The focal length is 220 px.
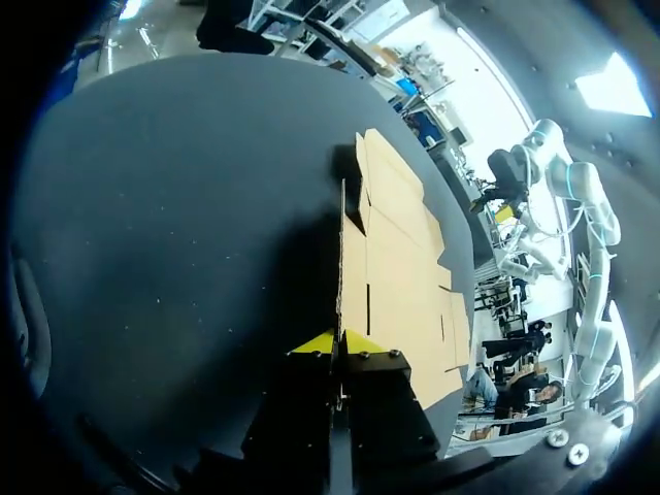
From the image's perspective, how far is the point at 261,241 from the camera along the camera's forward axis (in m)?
0.153

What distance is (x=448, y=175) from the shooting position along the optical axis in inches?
41.15

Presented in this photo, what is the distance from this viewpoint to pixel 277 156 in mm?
192

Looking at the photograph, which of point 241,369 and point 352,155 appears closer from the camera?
point 241,369

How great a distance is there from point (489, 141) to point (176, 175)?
498.8cm

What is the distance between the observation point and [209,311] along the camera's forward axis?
4.41 inches

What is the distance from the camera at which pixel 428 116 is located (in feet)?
10.697

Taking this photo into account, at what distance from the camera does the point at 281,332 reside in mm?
139

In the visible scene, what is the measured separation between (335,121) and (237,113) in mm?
173

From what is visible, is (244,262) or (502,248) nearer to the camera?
(244,262)

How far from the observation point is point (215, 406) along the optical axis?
3.53 inches

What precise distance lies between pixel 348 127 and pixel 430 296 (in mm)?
298

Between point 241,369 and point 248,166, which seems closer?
point 241,369

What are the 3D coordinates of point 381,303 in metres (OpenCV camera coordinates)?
(0.040, 0.047, 0.202)

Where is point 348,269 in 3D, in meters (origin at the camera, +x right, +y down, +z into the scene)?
(0.008, 0.013, 0.192)

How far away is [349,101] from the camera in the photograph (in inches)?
14.71

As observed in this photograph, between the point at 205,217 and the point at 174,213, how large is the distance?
23 millimetres
